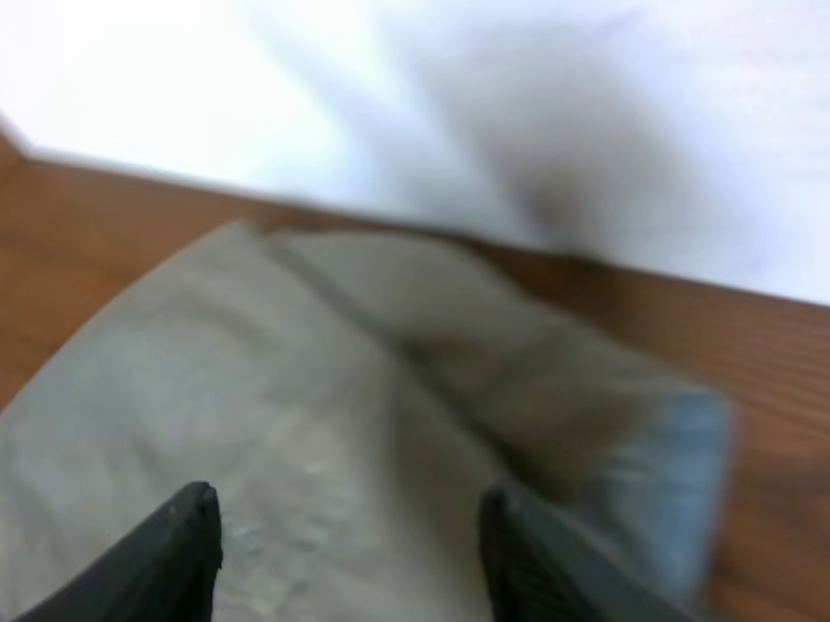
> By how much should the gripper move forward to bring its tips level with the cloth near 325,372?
5.1 in.
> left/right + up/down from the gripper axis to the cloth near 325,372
0.4 in to the left; 2.2 in down.
